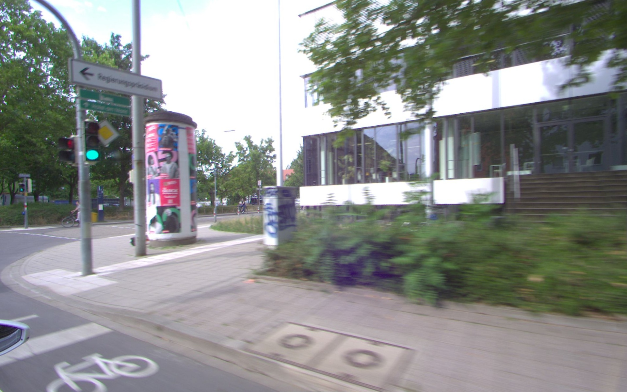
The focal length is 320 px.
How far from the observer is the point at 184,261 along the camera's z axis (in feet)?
25.2

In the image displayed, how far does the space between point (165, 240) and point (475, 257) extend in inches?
353

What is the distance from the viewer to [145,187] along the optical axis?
8.75 m

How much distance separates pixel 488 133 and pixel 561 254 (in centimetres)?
1836

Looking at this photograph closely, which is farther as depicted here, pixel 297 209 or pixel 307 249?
pixel 297 209

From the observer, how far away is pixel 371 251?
4518 mm

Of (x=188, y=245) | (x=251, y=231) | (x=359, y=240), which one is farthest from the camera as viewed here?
(x=251, y=231)

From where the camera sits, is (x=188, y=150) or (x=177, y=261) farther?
(x=188, y=150)

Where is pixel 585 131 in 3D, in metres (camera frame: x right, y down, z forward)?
(16.76, -4.16, 19.80)

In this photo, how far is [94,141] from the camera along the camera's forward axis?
6735mm

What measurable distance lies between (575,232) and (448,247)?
1.55 m

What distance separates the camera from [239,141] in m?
47.3

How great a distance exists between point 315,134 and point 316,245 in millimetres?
15610

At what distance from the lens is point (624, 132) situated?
616 inches

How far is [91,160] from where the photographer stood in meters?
6.64

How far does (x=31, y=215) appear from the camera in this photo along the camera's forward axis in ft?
74.9

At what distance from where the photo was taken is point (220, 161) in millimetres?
40478

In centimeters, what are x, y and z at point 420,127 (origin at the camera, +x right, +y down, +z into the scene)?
(202, -135, 607)

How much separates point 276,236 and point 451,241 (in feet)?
11.6

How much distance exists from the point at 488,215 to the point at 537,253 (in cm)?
85

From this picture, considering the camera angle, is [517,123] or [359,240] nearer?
[359,240]

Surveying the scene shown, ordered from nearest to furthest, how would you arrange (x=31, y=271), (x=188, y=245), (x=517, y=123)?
1. (x=31, y=271)
2. (x=188, y=245)
3. (x=517, y=123)

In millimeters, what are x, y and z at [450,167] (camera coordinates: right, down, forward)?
(7179, -1720, 16830)
